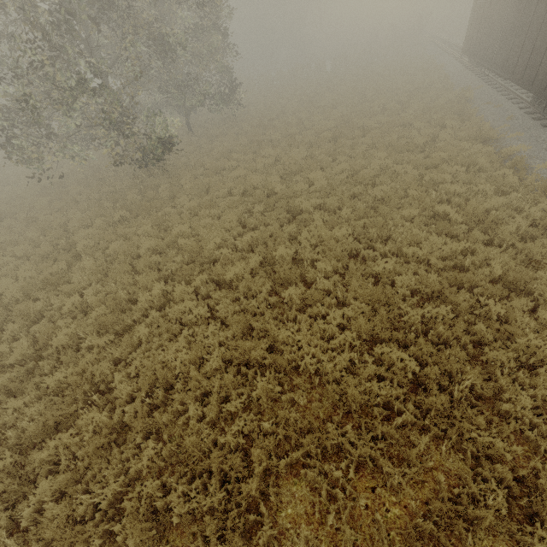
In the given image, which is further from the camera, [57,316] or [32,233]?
[32,233]

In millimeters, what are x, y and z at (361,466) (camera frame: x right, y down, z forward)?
(1449, 3188, 4523)

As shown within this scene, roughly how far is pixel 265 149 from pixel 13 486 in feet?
52.7

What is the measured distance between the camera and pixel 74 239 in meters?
11.6

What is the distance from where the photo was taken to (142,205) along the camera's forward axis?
12680 mm

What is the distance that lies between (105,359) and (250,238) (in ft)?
17.7

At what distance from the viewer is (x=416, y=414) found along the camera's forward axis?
4.84 metres

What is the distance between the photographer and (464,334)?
19.1 ft

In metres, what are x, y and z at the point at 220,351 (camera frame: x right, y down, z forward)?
(-1.15, 1.71, 6.00)

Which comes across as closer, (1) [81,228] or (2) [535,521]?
(2) [535,521]

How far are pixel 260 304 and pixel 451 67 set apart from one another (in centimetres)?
3242

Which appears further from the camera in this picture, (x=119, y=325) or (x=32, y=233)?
(x=32, y=233)

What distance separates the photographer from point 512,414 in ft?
15.2

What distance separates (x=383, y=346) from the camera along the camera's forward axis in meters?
5.58

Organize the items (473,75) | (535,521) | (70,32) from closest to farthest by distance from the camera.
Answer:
(535,521) → (70,32) → (473,75)

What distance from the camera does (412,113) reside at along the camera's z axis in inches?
698

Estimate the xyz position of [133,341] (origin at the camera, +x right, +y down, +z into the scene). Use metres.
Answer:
(-3.45, 1.68, 6.76)

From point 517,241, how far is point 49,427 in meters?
11.8

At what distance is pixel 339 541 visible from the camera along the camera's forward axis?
391 cm

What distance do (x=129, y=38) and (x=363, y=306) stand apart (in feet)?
44.3

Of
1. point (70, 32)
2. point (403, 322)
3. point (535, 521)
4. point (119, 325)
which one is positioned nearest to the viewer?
point (535, 521)

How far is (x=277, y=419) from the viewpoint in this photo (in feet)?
16.4
